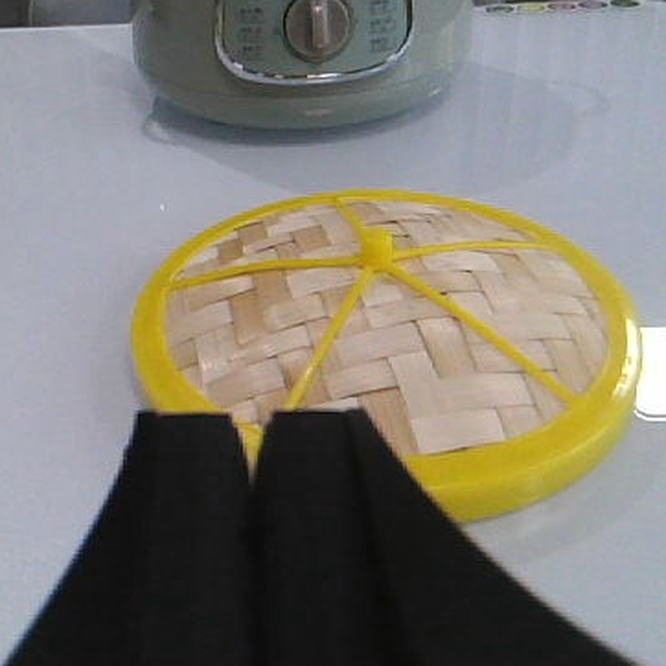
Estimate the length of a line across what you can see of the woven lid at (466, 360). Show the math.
Physical size ≈ 21.4 cm
Opposite edges: (167, 263), (630, 414)
Size in the image = √((630 - 167)² + (414 - 263)²) = 487 px
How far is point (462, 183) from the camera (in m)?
0.54
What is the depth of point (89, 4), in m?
0.94
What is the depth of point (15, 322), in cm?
44.0
